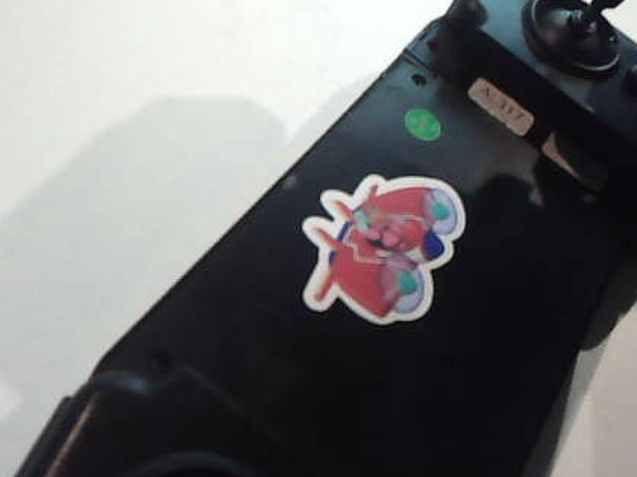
<question>Which of the spot at pixel 263,74 and the spot at pixel 375,332 is at the front, depth-wise?
[a] the spot at pixel 263,74 [b] the spot at pixel 375,332</question>
<answer>[b]</answer>
<question>Which of the spot at pixel 263,18 and the spot at pixel 548,274 is at the front, depth-wise?
[a] the spot at pixel 548,274 [b] the spot at pixel 263,18</question>
<answer>[a]</answer>
<question>Which of the spot at pixel 263,291 and the spot at pixel 65,35 is at the front, depth-wise?
[a] the spot at pixel 65,35 [b] the spot at pixel 263,291</question>
<answer>[b]</answer>
<question>How far is the spot at pixel 73,218 from where the picture was taken?
[a] 11.9 centimeters [b] 16.7 centimeters</question>
<answer>[b]</answer>
